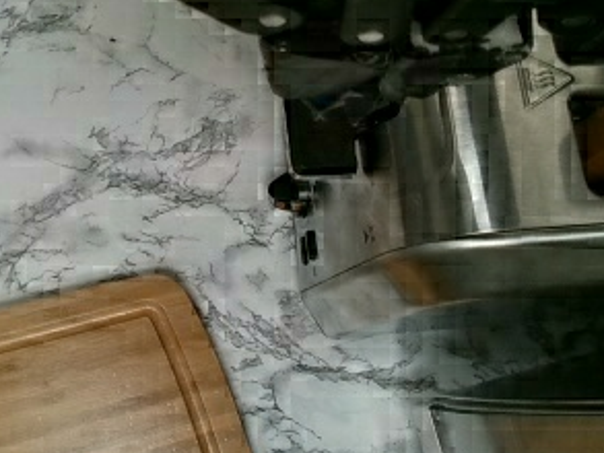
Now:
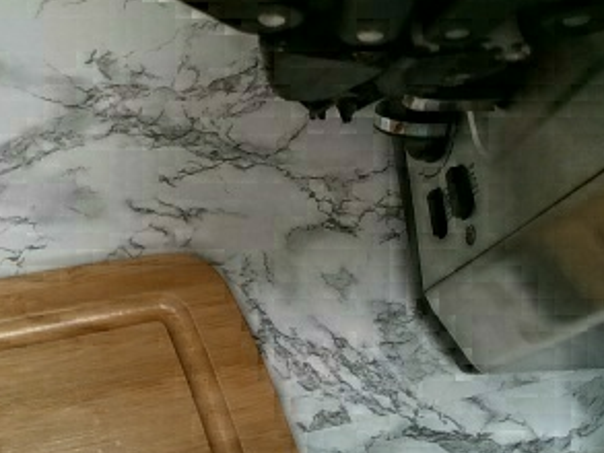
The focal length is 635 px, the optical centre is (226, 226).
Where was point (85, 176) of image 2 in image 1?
[94, 218]
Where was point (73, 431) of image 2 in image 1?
[102, 381]
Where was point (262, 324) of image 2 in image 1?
[210, 309]
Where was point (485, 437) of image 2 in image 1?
[341, 369]
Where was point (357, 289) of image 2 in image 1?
[268, 283]
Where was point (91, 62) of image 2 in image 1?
[92, 136]
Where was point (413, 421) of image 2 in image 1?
[299, 361]
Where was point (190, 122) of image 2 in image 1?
[160, 176]
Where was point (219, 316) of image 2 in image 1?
[182, 311]
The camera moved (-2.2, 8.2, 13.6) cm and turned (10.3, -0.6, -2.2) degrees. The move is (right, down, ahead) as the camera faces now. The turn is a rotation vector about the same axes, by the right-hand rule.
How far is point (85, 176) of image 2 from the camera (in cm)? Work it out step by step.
In image 1: (94, 218)
Lens distortion: small
Without the rotation = (94, 218) rotated by (-10.3, 0.6, 2.2) degrees = (97, 328)
Disparity in y = 328 − 176 = 152 px
Pixels from centre = 328 − 226 = 102 px
Depth = (focal length × move down − pixels from centre × move ahead) ÷ disparity = (635 × 8.2 − 102 × 13.6) ÷ 152 = (5207 − 1387.2) ÷ 152 = 3819.8 ÷ 152 = 25.1 cm
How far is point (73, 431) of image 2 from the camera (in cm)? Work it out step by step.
In image 1: (102, 381)
Lens distortion: small
Without the rotation = (102, 381) rotated by (-10.3, 0.6, 2.2) degrees = (93, 503)
Disparity in y = 503 − 431 = 72 px
Pixels from centre = 503 − 226 = 277 px
Depth = (focal length × move down − pixels from centre × move ahead) ÷ disparity = (635 × 8.2 − 277 × 13.6) ÷ 72 = (5207 − 3767.2) ÷ 72 = 1439.8 ÷ 72 = 20.0 cm
